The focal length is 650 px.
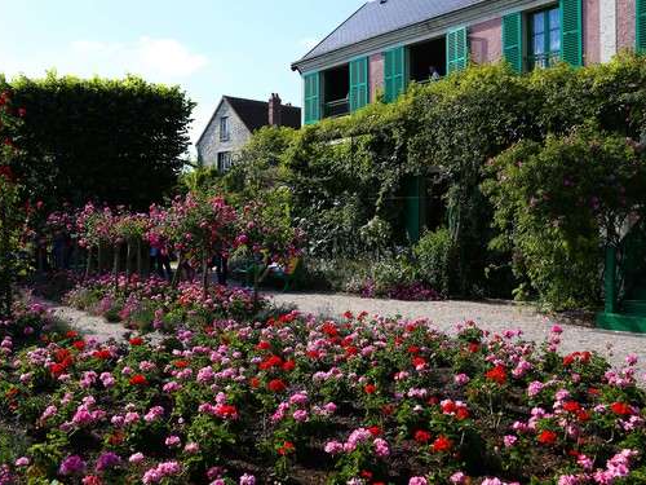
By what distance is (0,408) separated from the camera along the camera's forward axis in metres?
4.12

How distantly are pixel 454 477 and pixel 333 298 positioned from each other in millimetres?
9037

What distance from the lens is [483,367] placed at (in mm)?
4768

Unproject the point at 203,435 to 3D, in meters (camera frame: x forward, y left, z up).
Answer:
(3.25, 0.60, -0.96)

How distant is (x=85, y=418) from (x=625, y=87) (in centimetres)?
952

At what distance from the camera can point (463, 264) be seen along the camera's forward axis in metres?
11.8

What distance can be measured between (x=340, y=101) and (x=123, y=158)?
6295mm

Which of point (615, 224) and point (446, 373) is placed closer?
point (446, 373)

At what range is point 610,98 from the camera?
33.4 ft

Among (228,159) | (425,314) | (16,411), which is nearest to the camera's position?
(16,411)

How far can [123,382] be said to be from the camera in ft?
14.0

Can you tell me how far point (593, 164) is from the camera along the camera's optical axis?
8546 millimetres

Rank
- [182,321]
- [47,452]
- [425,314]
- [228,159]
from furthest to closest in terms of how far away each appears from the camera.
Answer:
1. [228,159]
2. [425,314]
3. [182,321]
4. [47,452]

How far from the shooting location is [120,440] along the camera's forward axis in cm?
338

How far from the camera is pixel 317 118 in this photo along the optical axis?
19.5m

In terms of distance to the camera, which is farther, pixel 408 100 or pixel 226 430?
pixel 408 100

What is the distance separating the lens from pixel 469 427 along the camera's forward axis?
3.32m

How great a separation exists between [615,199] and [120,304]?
692 cm

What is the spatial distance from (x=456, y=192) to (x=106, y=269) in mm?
7118

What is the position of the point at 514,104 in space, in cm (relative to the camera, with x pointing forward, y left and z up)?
(1132, -337, 243)

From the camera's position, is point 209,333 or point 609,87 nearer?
point 209,333

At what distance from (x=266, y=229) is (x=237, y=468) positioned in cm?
540

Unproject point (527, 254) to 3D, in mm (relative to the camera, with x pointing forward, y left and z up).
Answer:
(9284, -2953, -168)
